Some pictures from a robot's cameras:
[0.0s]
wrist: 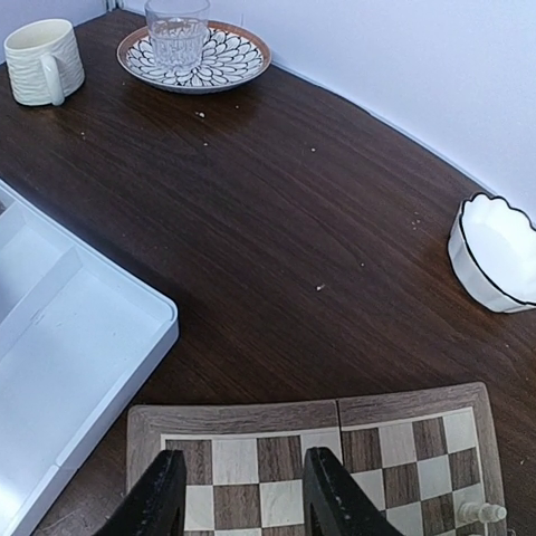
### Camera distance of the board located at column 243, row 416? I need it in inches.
around 9.4 inches

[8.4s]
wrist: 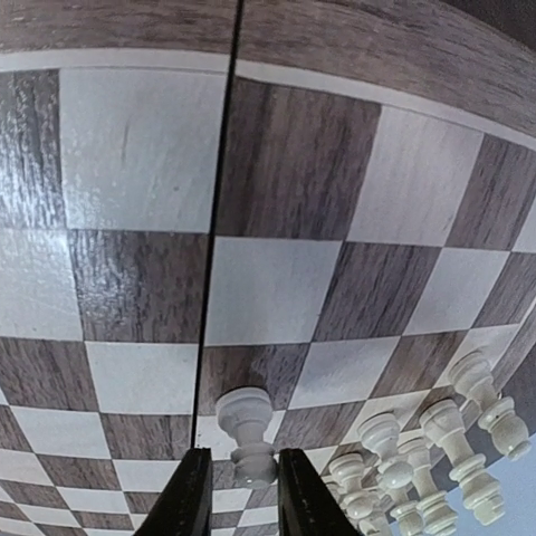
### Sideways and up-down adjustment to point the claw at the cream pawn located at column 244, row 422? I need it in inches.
0.0 inches left / 0.4 inches up

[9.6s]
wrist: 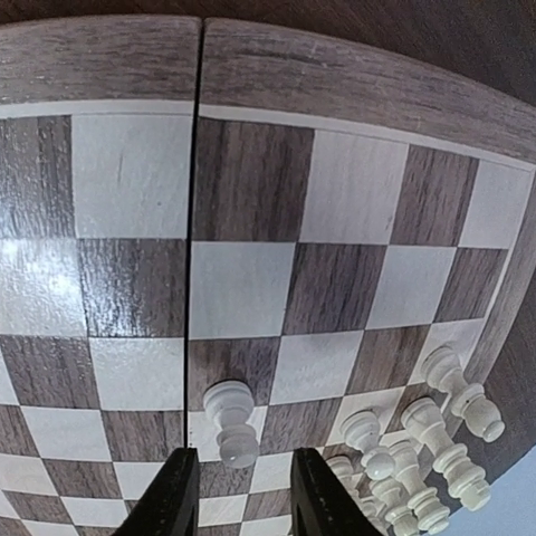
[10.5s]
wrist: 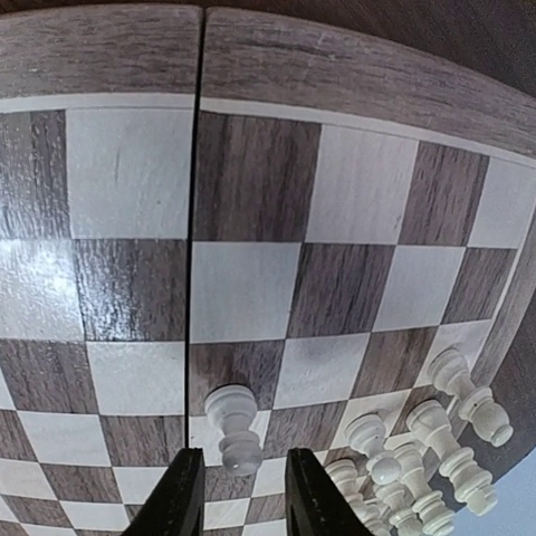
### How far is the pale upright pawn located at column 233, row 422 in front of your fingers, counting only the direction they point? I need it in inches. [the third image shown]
around 0.7 inches

